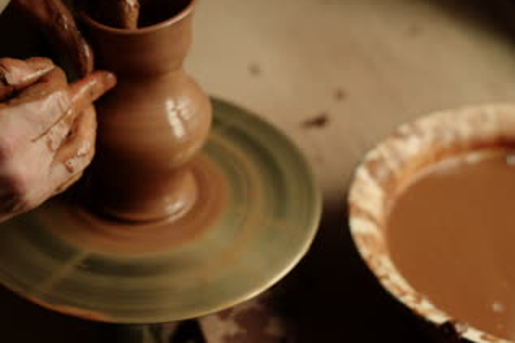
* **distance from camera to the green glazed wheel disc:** 810 mm
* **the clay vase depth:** 793 mm
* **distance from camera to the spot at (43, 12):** 775 mm
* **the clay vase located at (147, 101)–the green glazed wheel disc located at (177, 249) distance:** 99 mm
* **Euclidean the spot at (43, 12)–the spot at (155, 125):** 100 mm
